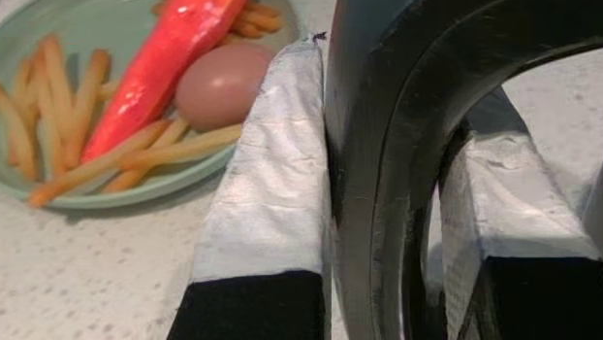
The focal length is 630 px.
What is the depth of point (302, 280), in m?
0.08
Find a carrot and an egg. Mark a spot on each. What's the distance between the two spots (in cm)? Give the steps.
Carrot: at (173, 44), depth ≈ 34.4 cm
Egg: at (220, 86), depth ≈ 31.9 cm
Offset in the image plane ≈ 3.8 cm
Depth offset = 34.4 - 31.9 = 2.5 cm
Straight-line distance = √(offset in the image plane² + depth offset²) = √(3.8² + 2.5²) = 4.5 cm
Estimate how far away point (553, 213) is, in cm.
9.0
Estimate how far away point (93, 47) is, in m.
0.39
